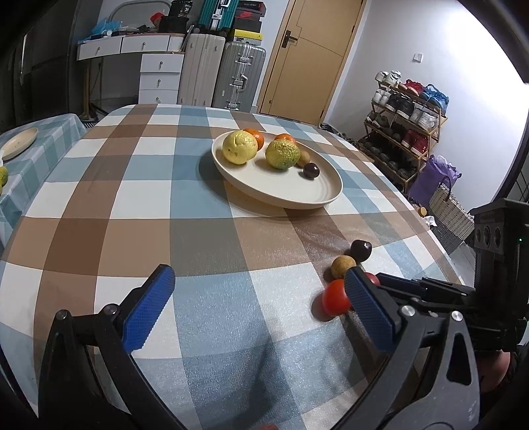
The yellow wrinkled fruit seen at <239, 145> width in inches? Width-wise, the yellow wrinkled fruit seen at <239, 145> comes in at 1.9 inches.
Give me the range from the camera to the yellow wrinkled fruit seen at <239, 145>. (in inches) The yellow wrinkled fruit seen at <239, 145> sits 10.1 inches from the camera.
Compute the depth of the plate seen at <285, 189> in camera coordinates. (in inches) From where the picture was taken, the plate seen at <285, 189> is about 10.8 inches away.
